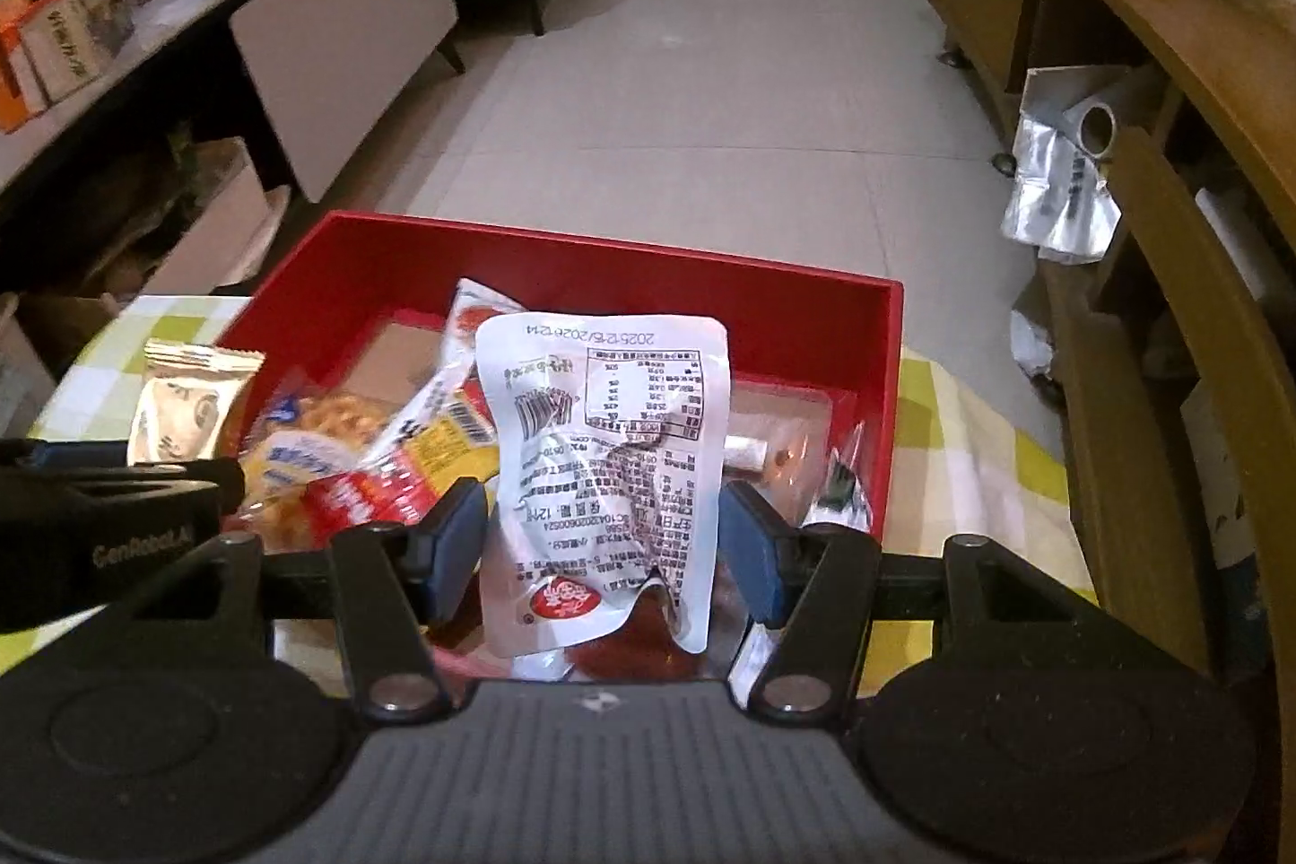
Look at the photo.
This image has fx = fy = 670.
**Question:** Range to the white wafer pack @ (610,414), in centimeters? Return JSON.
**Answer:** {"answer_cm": 14.3}

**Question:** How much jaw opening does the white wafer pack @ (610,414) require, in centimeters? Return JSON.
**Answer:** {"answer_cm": 4.8}

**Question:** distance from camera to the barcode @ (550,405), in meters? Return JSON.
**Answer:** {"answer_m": 0.145}

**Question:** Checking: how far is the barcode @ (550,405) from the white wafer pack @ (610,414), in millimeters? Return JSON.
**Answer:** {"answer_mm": 13}

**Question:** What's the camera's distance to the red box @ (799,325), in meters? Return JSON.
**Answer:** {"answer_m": 0.273}

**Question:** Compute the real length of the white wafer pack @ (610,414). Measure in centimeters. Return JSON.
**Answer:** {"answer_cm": 7.1}

